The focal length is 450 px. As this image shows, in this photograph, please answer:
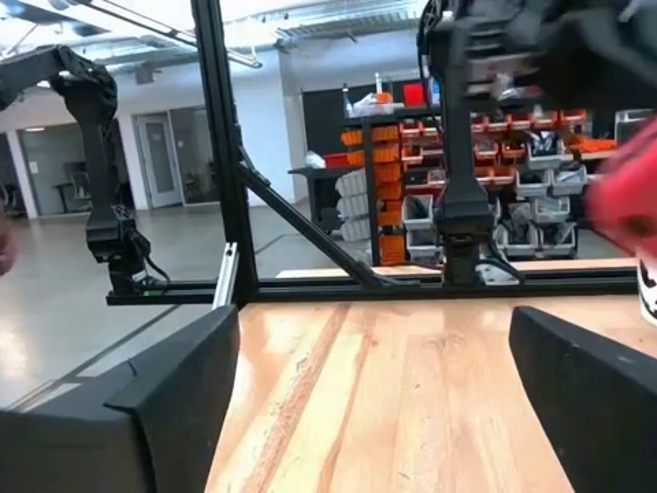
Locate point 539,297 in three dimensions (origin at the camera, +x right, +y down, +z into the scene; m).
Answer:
(0.328, 0.079, 0.680)

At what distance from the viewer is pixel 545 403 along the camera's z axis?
0.09m

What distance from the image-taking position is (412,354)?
0.54m

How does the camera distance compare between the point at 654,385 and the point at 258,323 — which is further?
the point at 258,323

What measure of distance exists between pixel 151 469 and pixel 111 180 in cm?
78.5

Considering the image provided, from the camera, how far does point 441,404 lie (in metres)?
0.43

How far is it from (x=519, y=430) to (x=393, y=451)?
0.376 ft

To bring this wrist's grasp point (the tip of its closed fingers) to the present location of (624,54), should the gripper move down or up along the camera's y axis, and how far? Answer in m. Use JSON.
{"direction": "up", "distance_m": 0.130}

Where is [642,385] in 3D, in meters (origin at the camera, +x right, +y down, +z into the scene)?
(0.047, 0.021, 0.066)

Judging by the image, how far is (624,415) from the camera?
0.227 feet

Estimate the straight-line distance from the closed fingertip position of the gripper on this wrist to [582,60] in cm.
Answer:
24.2

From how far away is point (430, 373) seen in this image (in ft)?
1.62

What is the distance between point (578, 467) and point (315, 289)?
695 millimetres

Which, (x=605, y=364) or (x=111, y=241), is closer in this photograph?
(x=605, y=364)

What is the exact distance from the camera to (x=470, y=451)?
14.36 inches

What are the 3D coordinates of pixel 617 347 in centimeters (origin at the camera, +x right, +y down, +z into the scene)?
(5.3, 1.9, 8.0)

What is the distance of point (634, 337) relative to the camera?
0.53 metres

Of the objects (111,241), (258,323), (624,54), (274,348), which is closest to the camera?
(624,54)

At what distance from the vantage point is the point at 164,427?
0.228ft

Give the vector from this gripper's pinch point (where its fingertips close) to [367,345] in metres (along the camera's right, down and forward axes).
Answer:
(0.038, 0.110, 0.465)

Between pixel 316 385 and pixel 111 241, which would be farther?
pixel 111 241

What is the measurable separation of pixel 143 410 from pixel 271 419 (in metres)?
0.40

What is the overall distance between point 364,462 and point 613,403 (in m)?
0.33

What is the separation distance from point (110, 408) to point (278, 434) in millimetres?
376

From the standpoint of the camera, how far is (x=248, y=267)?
2.484 ft

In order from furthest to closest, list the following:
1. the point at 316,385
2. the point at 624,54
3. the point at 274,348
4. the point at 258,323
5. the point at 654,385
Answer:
the point at 258,323, the point at 274,348, the point at 316,385, the point at 624,54, the point at 654,385

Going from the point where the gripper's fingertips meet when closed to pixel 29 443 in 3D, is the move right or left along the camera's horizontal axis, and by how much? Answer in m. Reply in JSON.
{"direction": "left", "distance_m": 0.042}
